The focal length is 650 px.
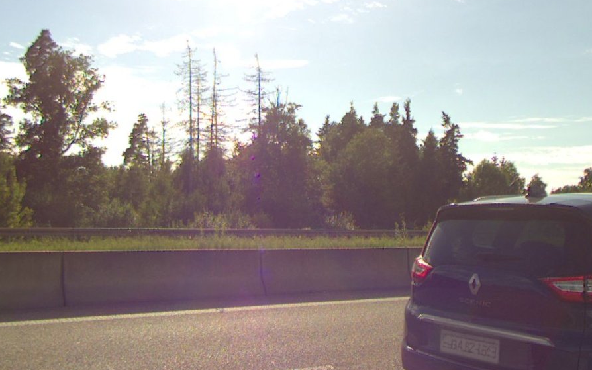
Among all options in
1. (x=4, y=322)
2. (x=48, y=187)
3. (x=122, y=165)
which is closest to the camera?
(x=4, y=322)

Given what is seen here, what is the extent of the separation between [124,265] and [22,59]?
211 ft

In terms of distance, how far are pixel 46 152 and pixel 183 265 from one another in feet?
199

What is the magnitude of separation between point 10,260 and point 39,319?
177 cm

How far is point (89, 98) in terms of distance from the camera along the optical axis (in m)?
67.9

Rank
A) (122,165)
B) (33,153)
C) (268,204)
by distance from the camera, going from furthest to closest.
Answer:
1. (122,165)
2. (268,204)
3. (33,153)

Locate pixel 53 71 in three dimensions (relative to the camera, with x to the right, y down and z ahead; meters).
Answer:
(-25.46, -11.37, 67.42)

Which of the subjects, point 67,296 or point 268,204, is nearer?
point 67,296

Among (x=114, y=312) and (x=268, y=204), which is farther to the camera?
(x=268, y=204)

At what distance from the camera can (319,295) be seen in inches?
102

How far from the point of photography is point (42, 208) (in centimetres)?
5614

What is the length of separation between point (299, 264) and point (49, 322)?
513cm

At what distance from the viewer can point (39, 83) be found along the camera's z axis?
64.2 meters

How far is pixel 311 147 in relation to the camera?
79.6 metres

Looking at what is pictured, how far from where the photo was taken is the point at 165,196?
65.0 m

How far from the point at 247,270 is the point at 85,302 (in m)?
3.03

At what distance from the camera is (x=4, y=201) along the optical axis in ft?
101

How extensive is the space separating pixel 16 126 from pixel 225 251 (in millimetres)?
63539

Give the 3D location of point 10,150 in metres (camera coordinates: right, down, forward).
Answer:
(-30.49, -3.54, 68.15)

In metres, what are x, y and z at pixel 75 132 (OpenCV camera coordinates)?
(-23.58, -5.37, 68.36)

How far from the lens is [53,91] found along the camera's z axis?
2598 inches

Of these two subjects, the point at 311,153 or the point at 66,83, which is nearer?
the point at 66,83

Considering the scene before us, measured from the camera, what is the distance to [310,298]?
2738mm
